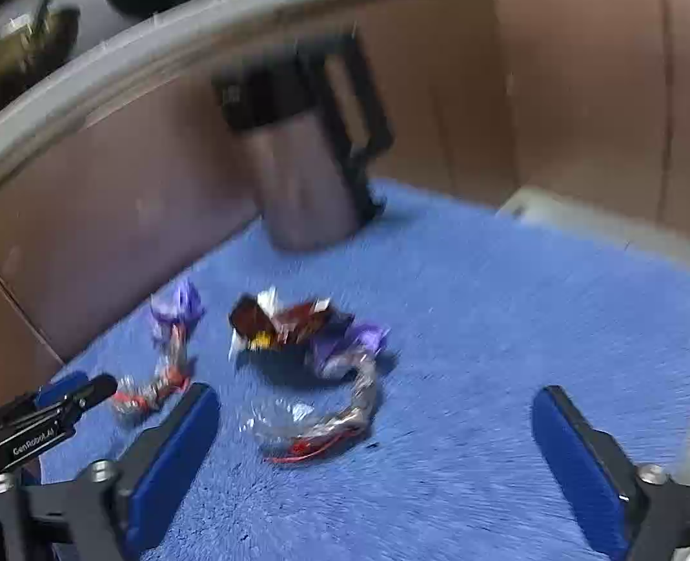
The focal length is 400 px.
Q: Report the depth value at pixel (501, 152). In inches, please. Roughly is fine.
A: 39 inches
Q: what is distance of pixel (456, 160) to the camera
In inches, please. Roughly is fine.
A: 35 inches
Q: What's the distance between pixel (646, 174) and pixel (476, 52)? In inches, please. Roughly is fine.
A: 20 inches
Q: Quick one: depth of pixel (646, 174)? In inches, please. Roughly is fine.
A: 29 inches
